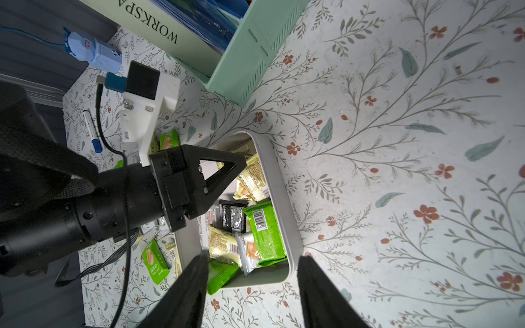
What direction, left or right, puts the gripper in line with the black packet located at (232, 222)?
In the photo, the black packet located at (232, 222) is found to the left of the gripper.
From the tips of the fingers, how far is it to the green packet located at (261, 219)? Roughly is fine.
Distance from the fingertips to the green packet located at (261, 219): 15 cm.
Does the robot need to move its hand up or down, as its camera sees things, to point at the shallow white rectangular storage box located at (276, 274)?
For pointing at the shallow white rectangular storage box, the required shift in the wrist image is down.
How far does the shallow white rectangular storage box sit to either side of the jaws? Roughly is fine.
Seen from the wrist camera, the shallow white rectangular storage box is offset from the fingertips by 3 cm right.
How much more forward travel do the fingers need to be level with the black packet located at (232, 222)? Roughly is fine.
Measured along the approach axis, the fingertips are short of the black packet located at (232, 222) by 16 cm.
